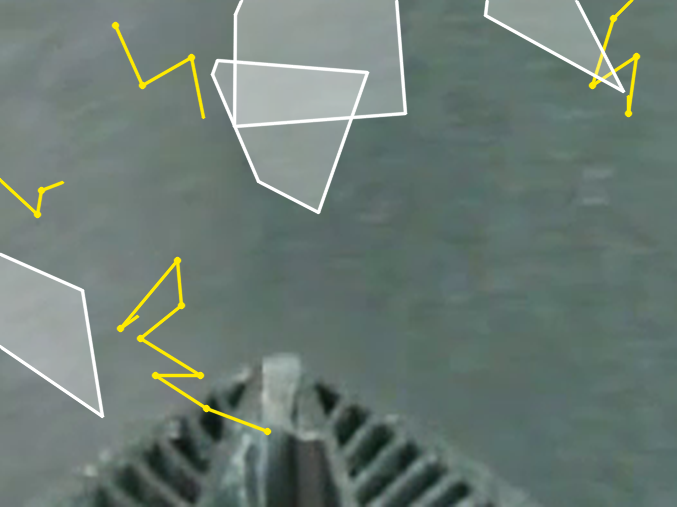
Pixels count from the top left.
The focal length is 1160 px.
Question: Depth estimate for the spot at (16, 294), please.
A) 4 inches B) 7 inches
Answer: B)

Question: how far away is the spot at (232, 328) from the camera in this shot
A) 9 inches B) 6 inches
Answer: B)

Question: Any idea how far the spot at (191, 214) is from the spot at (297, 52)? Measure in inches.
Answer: 1 inch

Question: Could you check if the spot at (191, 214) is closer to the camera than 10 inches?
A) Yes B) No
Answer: A)

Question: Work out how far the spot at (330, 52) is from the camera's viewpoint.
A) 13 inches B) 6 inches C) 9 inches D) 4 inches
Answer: B)

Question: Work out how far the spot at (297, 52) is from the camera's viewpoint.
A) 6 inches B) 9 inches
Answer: A)

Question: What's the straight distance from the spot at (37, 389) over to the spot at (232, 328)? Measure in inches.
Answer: 1 inch

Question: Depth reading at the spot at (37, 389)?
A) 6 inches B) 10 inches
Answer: A)

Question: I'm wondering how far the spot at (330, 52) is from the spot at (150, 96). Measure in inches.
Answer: 1 inch

